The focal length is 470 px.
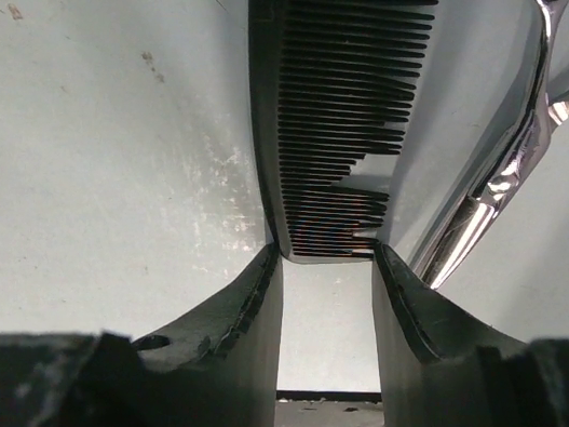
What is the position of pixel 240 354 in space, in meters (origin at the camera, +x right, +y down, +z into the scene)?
(-0.007, 0.024, 0.083)

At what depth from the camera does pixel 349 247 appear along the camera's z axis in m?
0.144

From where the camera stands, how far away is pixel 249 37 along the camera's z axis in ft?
0.304

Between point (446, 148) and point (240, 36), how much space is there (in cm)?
5.7

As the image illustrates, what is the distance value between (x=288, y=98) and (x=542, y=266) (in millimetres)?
111

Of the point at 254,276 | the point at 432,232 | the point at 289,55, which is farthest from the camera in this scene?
the point at 432,232

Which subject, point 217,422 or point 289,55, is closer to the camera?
point 217,422

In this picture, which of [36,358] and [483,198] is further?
[483,198]

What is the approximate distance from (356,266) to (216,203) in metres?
0.053

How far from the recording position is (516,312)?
0.177m

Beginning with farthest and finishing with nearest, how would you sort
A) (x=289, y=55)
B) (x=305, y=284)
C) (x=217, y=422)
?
(x=305, y=284)
(x=289, y=55)
(x=217, y=422)

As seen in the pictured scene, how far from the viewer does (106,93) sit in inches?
4.25

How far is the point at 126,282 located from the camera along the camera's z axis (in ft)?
0.550

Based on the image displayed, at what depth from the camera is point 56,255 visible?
0.514ft

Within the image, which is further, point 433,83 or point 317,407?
point 317,407

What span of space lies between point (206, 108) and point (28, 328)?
138 millimetres

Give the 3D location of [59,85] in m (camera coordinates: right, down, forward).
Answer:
(-0.049, -0.028, 0.107)

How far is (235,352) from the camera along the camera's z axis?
78 millimetres

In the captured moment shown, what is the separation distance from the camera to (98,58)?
0.101 metres

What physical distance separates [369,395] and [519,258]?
129 millimetres

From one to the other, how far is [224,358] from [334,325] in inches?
4.87

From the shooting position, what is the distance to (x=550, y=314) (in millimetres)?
177

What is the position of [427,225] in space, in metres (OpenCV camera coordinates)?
(0.044, 0.004, 0.138)
